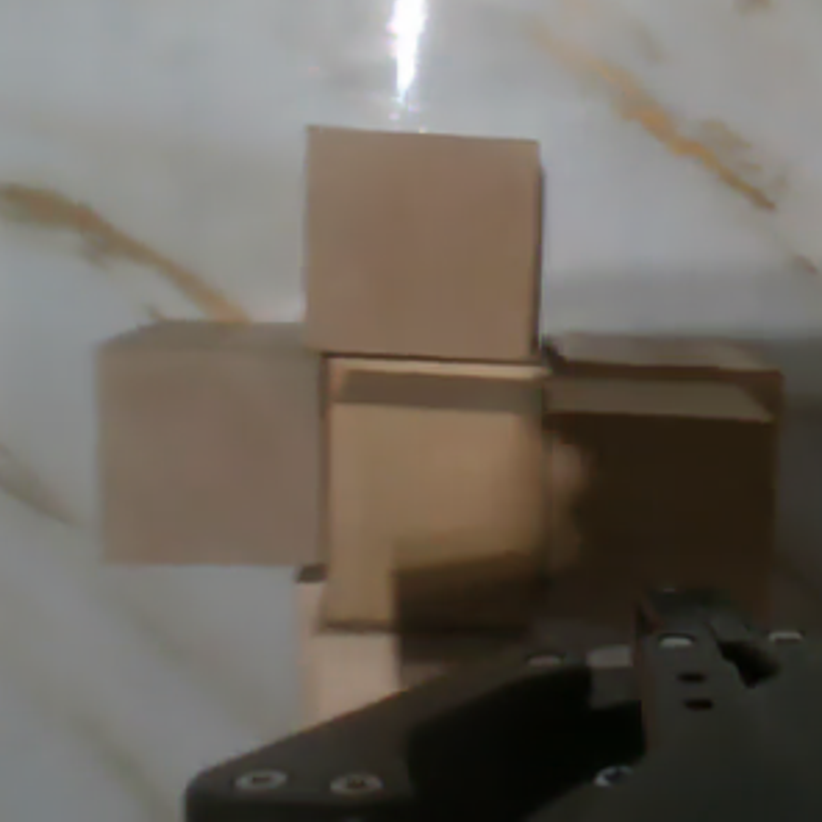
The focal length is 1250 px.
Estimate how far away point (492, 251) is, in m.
0.317
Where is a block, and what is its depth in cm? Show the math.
Position in the image: (426, 201)
Edges: (308, 241), (541, 250)
Apparent size = √((541 − 308)² + (250 − 241)²) = 233 px
True size ≈ 5.9 cm
Depth = focal length × true size / apparent size = 1250 × 5.9 / 233 = 31.7 cm
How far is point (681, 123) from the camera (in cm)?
37.2
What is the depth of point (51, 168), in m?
0.374
